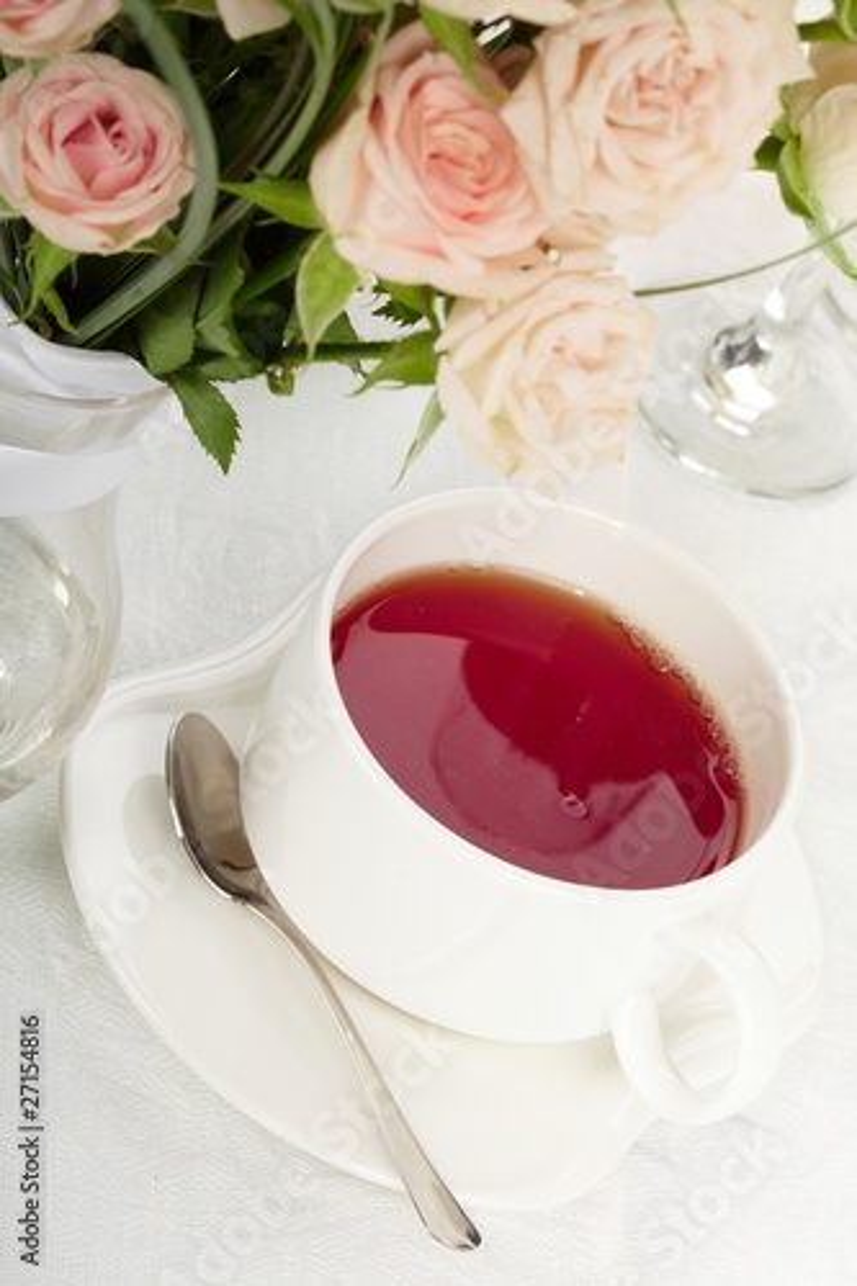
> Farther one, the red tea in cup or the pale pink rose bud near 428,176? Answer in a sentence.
Of the two, the red tea in cup and the pale pink rose bud near 428,176, the farther is the red tea in cup.
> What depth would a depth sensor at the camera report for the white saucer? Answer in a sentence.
The estimated depth of the white saucer from the camera is 59.3 cm.
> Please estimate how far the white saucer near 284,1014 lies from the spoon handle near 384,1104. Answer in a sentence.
The segment joining the white saucer near 284,1014 and the spoon handle near 384,1104 has a length of 3.1 cm.
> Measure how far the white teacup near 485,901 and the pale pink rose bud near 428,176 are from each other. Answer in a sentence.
The vector from the white teacup near 485,901 to the pale pink rose bud near 428,176 has a length of 16.1 cm.
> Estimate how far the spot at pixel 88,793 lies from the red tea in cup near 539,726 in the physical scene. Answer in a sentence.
The Euclidean distance from the red tea in cup near 539,726 to the spot at pixel 88,793 measures 9.9 cm.
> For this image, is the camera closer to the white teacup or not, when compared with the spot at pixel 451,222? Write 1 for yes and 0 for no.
0
